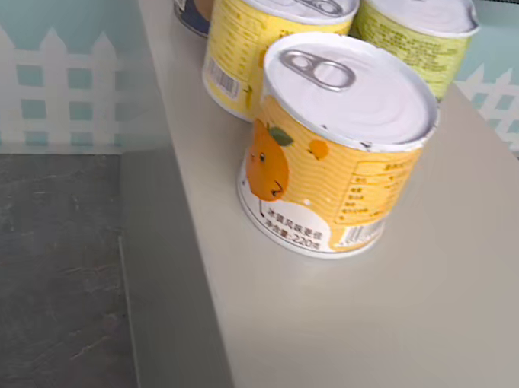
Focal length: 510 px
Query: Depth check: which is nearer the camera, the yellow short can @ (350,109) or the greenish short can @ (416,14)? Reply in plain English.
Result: When the yellow short can @ (350,109) and the greenish short can @ (416,14) are compared by distance to the camera, the closer is the yellow short can.
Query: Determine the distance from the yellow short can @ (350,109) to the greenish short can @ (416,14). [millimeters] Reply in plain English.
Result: The straight-line distance between the yellow short can @ (350,109) and the greenish short can @ (416,14) is 109 mm.
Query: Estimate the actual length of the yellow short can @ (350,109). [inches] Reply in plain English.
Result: The overall length of the yellow short can @ (350,109) works out to 4 in.
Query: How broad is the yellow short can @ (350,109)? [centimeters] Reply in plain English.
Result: Side to side, the width of the yellow short can @ (350,109) is about 7 cm.
